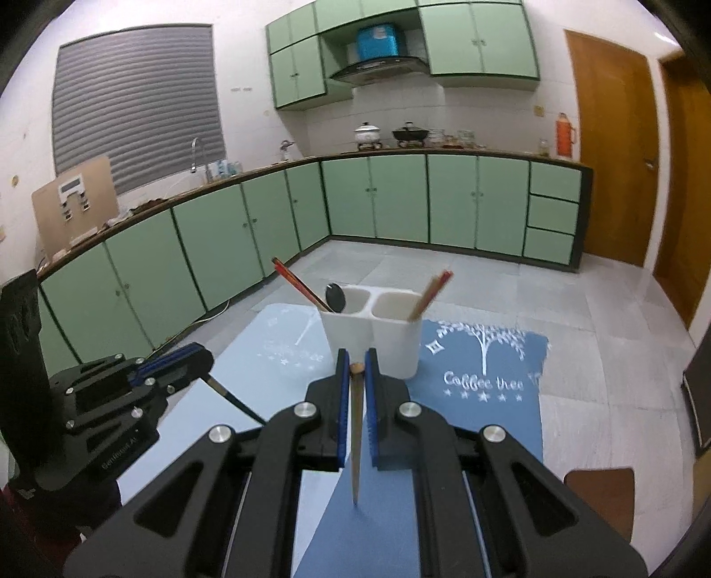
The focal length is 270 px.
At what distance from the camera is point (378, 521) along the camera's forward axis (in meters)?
0.224

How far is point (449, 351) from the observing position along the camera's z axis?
44.7cm

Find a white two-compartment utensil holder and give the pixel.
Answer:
[371, 343]

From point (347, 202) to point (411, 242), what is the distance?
64.9 centimetres

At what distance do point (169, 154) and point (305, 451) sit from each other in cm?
222.4

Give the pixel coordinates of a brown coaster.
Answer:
(600, 494)

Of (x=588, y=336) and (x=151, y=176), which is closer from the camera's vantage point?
(x=588, y=336)

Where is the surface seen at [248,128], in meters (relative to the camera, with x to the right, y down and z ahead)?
(-0.979, -1.466, 2.007)

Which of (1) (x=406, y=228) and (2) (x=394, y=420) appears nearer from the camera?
(2) (x=394, y=420)

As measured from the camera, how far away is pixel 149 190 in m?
1.422

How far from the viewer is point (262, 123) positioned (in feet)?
6.955

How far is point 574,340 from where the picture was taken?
3.322 ft

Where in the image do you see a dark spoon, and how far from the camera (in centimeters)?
(336, 298), 42.5 centimeters

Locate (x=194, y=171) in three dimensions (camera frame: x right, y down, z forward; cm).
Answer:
(-107.9, -79.3, 145.6)

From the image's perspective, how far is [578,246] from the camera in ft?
4.598

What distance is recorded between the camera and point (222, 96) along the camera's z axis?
5.470 ft

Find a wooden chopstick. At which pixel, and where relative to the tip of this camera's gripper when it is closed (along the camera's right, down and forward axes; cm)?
(431, 289), offset (8.1, -3.8, 16.1)

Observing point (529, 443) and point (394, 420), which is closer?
point (394, 420)

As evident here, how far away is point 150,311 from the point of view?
3.894 feet

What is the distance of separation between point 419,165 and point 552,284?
4.041ft

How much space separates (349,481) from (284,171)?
199.9 centimetres
